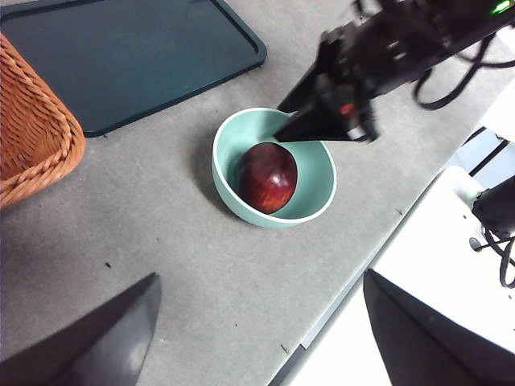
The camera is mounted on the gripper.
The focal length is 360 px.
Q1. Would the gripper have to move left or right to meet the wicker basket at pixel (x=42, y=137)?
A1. Left, no doubt.

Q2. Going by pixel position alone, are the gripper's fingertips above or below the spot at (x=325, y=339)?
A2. In the picture, the gripper's fingertips are above the spot at (x=325, y=339).

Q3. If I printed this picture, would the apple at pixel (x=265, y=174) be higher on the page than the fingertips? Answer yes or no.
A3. Yes.

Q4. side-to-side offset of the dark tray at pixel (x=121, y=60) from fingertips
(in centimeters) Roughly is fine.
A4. It comes to 15 cm left.

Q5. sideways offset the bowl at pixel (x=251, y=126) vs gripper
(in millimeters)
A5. Close to 13 mm left.

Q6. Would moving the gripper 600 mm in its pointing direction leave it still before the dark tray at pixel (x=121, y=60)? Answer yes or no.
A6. No.

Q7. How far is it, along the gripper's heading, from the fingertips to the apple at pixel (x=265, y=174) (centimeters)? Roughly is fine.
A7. 20 cm along the approach axis.

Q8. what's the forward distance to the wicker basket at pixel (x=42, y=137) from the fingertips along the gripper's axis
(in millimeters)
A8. 165 mm forward.

